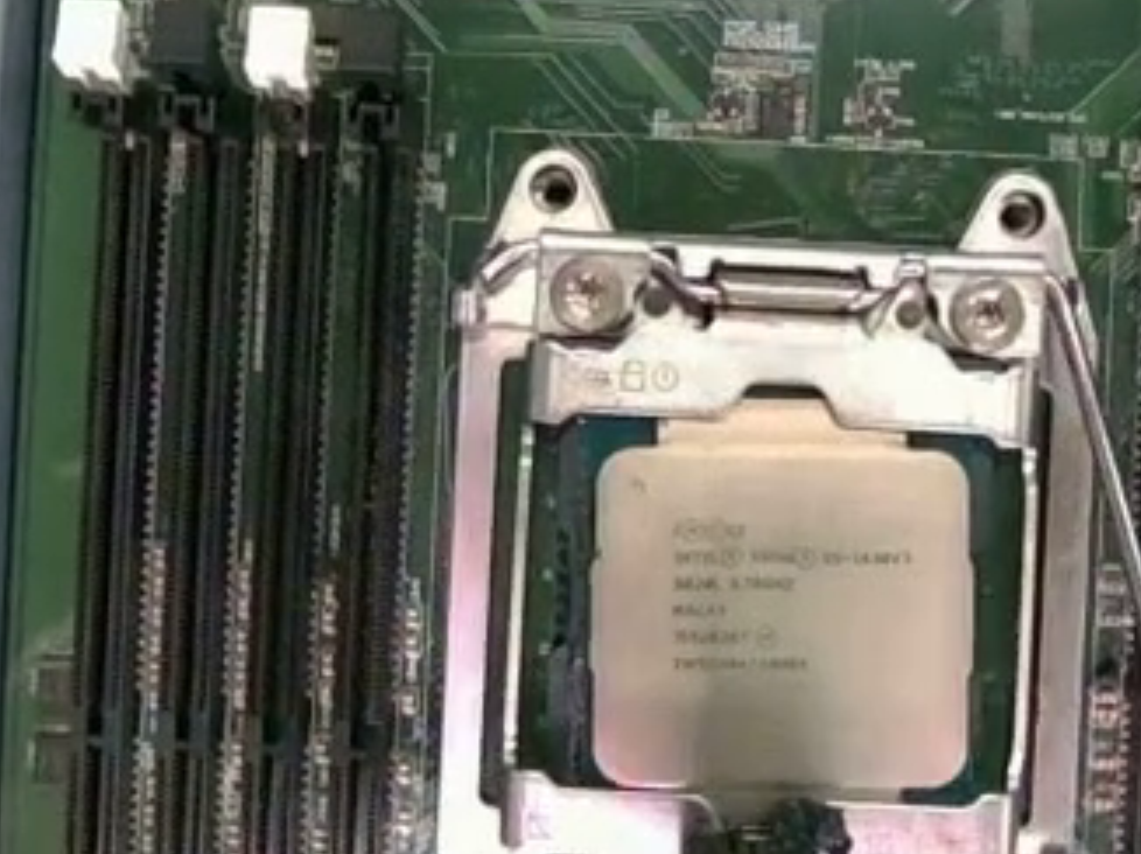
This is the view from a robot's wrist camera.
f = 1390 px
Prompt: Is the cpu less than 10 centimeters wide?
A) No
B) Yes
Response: B) Yes

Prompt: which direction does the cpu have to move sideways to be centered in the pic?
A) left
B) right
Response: A) left

